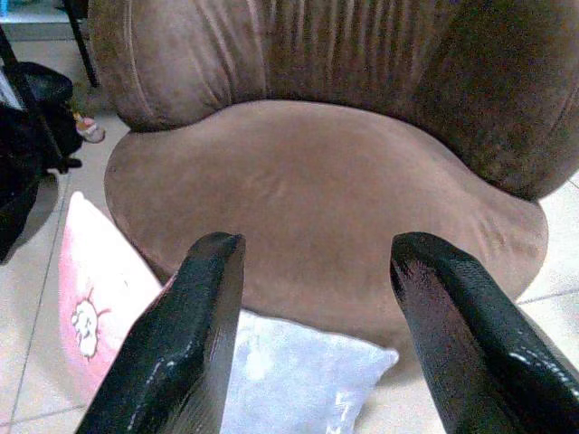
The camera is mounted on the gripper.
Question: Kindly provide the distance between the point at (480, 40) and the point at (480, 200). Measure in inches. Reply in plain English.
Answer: The distance is about 11.1 inches.

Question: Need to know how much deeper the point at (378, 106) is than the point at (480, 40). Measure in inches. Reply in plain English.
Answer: Around 6.5 inches deeper.

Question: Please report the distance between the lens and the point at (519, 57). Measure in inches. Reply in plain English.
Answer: It's roughly 23.2 inches from the lens.

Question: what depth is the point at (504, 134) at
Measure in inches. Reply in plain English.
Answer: Approximately 24.3 inches.

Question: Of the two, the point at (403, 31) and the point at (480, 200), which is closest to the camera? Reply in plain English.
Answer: The nearer one is the point at (480, 200).

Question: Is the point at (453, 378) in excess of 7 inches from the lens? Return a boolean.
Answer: false

